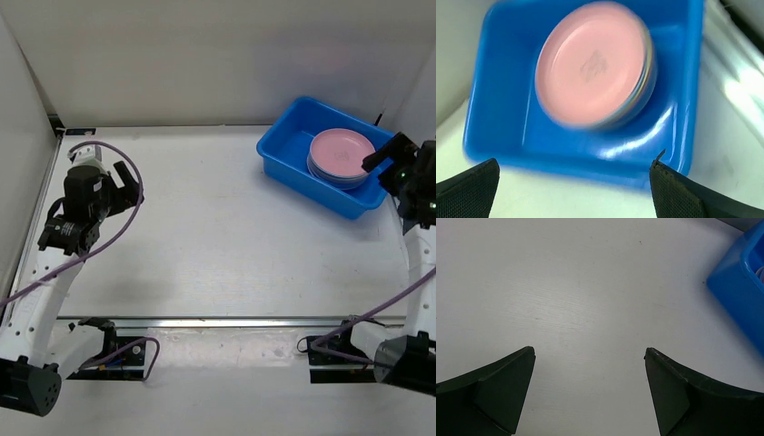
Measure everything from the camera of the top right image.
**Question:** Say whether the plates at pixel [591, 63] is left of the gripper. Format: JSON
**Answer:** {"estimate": false}

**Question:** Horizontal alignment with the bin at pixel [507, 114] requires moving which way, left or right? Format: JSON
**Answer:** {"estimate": "left"}

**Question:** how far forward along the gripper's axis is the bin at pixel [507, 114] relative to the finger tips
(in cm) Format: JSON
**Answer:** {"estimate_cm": 28.7}

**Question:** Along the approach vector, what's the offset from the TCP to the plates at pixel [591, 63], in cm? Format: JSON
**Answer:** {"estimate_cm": 28.2}

